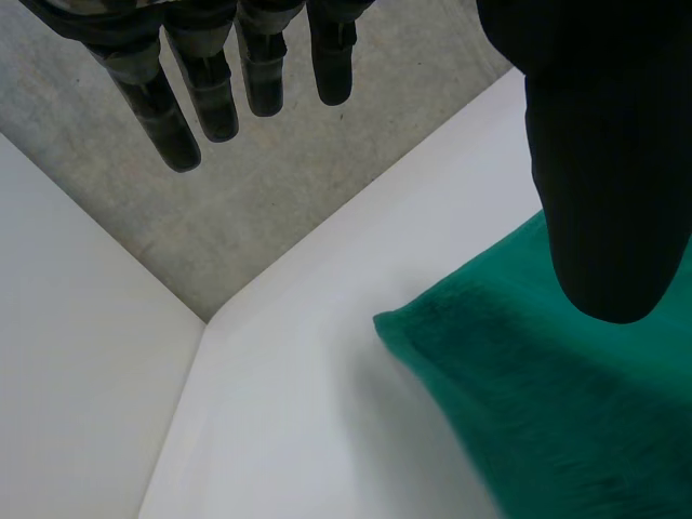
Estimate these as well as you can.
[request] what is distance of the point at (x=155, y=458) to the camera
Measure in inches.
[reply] Roughly 15.1 inches
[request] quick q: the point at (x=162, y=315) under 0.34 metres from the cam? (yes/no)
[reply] No
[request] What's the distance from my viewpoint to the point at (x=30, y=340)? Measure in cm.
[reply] Roughly 36.3 centimetres
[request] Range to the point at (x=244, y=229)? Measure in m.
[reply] Roughly 0.627 metres
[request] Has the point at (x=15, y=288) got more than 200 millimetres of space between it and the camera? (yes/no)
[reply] Yes
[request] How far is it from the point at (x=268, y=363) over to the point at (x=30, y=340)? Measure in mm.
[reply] Roughly 205 millimetres
